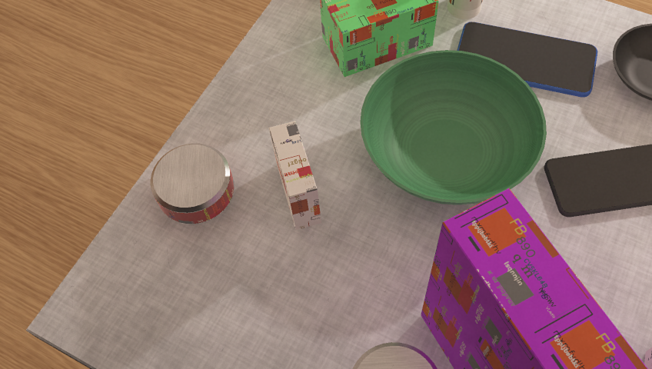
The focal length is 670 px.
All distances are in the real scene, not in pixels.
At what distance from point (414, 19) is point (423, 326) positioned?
0.35 metres

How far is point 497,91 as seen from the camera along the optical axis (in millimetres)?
748

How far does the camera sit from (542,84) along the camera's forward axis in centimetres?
77.9

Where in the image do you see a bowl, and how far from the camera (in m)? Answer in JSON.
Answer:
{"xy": [453, 127], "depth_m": 0.761}

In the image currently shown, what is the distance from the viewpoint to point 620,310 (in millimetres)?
653

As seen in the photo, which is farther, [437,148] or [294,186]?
[437,148]

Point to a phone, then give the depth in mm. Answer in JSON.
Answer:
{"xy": [535, 57], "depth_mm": 799}

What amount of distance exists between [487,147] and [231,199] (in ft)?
0.94

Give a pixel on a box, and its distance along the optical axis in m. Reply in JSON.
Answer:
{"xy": [296, 175], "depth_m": 0.658}

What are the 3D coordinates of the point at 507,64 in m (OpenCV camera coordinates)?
(0.214, -0.142, 0.796)

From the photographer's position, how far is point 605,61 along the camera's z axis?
801 millimetres

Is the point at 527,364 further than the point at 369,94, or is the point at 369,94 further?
the point at 369,94

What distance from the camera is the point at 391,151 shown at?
73.9cm

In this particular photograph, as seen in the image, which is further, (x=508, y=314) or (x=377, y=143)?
(x=377, y=143)

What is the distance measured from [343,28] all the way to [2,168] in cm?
105.9

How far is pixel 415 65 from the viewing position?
0.75m

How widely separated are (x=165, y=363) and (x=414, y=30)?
457 millimetres

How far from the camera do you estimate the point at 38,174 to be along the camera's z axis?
4.858 feet

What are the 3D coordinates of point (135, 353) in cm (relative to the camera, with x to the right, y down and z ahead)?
(-18.5, 16.4, 65.5)

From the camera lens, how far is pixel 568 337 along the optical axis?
0.43m

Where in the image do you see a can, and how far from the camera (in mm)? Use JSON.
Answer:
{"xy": [192, 183], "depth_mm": 705}
